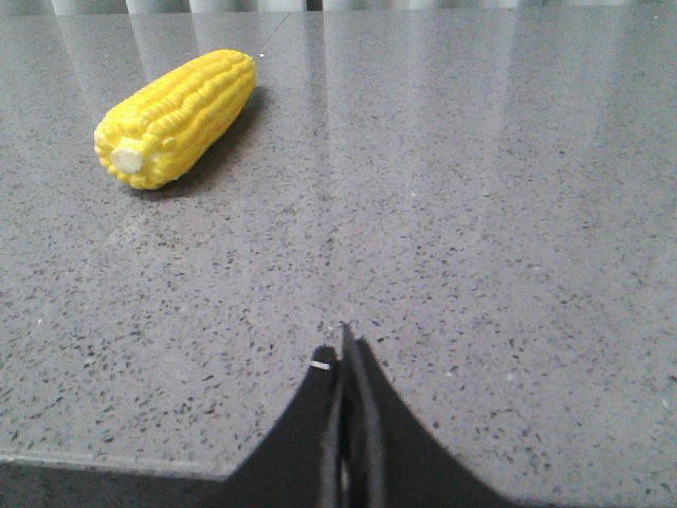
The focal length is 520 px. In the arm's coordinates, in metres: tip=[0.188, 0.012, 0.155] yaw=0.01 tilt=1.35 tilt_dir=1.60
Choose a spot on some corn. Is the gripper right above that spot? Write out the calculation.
Corn: at (151, 138)
Going straight down, the gripper lands at: (359, 503)
Error right in the image ≈ -0.096 m
Error up in the image ≈ 0.167 m
Image right, in the arm's axes = (cos(yaw), sin(yaw)) = (cos(0.01), sin(0.01)) = (1.000, 0.010)
Image up, in the arm's axes = (-sin(yaw), cos(yaw)) = (-0.010, 1.000)
Move = error right * image right + error up * image up = -0.096 * (1.000, 0.010) + 0.167 * (-0.010, 1.000) = (-0.098, 0.166) m
Goal = tip + move = (0.188, 0.012) + (-0.098, 0.166) = (0.090, 0.178) m
Length of the move = sqrt((-0.098)^2 + 0.166^2) = 0.193 m
Lined up (within 0.02 m)? 0.193 >= 0.02, so no
